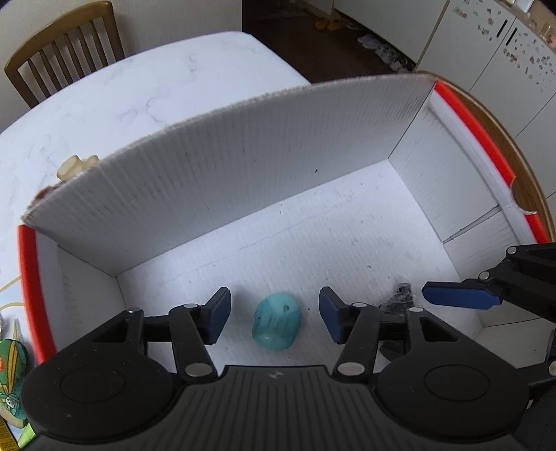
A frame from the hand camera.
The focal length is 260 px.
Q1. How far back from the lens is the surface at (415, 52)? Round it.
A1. 51 inches

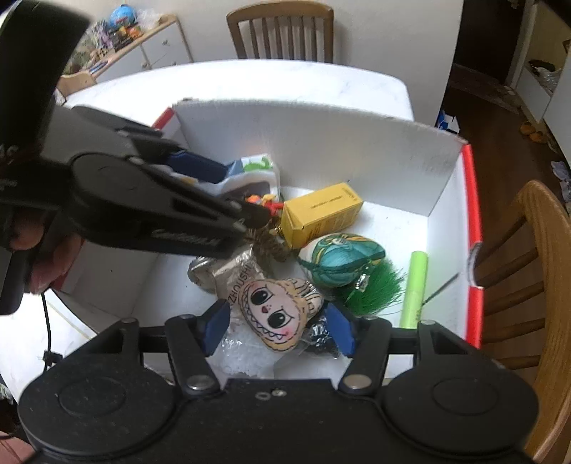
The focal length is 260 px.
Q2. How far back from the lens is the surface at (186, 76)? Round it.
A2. 20 inches

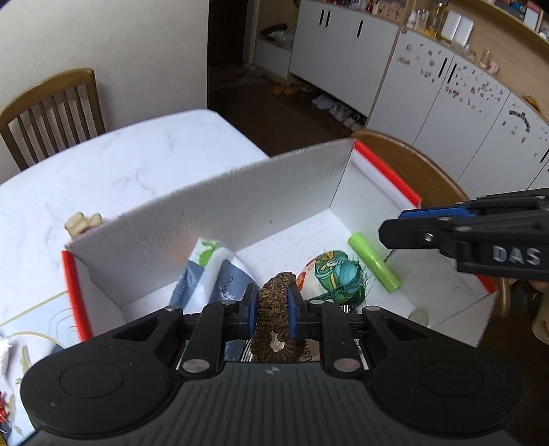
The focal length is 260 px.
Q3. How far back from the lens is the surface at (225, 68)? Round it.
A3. 96 inches

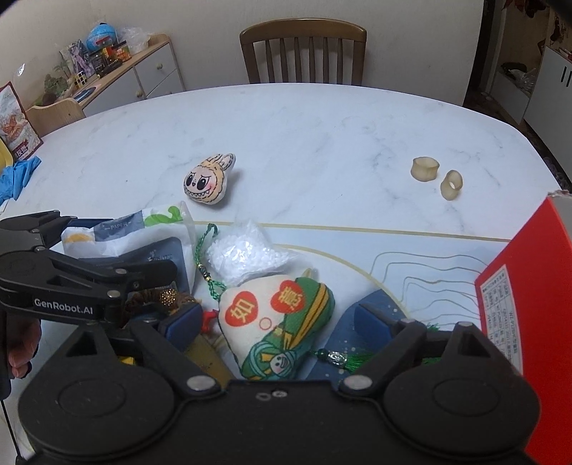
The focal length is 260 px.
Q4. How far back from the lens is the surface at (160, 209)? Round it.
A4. 7 inches

